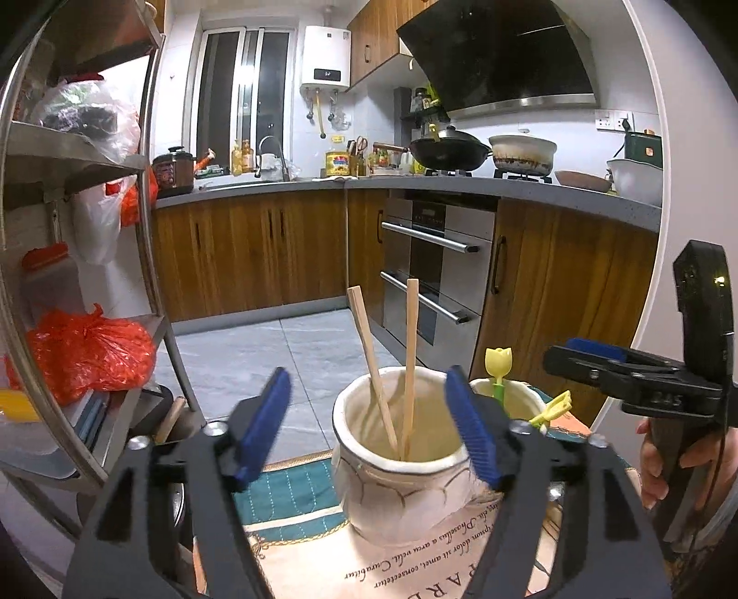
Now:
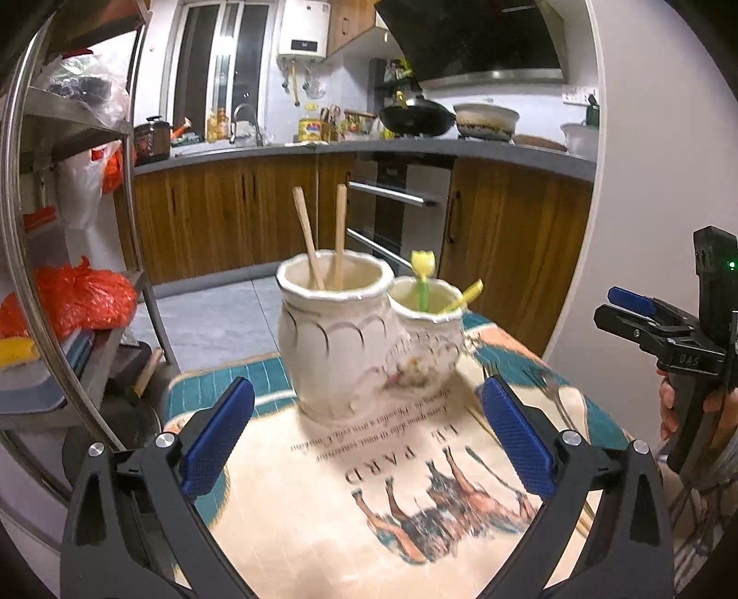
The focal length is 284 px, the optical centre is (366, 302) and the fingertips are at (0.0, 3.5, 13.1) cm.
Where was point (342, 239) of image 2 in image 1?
[414, 348]
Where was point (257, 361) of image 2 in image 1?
[297, 465]
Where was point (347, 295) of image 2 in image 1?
[435, 465]
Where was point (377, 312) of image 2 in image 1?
[465, 466]
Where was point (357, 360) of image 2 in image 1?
[434, 515]
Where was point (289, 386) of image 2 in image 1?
[339, 502]
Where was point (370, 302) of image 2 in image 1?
[460, 464]
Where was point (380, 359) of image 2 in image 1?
[459, 504]
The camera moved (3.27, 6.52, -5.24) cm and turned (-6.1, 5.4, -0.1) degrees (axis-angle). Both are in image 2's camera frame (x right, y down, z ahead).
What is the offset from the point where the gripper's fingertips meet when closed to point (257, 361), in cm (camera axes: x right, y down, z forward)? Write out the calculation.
Same point in image 1: (297, 465)
Lens distortion: too large to triangulate
Estimated depth ≈ 29.3 cm
Right of the camera ≈ -12.1 cm
Down from the camera ≈ 6.6 cm
Offset = (right, down, depth) - fingertips = (-12.1, 6.6, 29.3) - (0.0, 3.5, 13.1) = (-12.1, 3.1, 16.2) cm
Between the fingers? no
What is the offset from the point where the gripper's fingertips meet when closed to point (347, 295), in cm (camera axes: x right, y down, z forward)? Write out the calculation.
Same point in image 1: (435, 465)
Lens distortion: too large to triangulate
Estimated depth ≈ 17.2 cm
Right of the camera = (x - centre x) · depth / focal length = (347 - 366) · 17.2 / 284 = -1.2 cm
Down from the camera = (y - centre y) · depth / focal length = (295 - 302) · 17.2 / 284 = -0.4 cm
Offset = (right, down, depth) - fingertips = (-1.2, -0.4, 17.2) - (0.0, 3.5, 13.1) = (-1.2, -3.9, 4.1) cm
Between the fingers? no
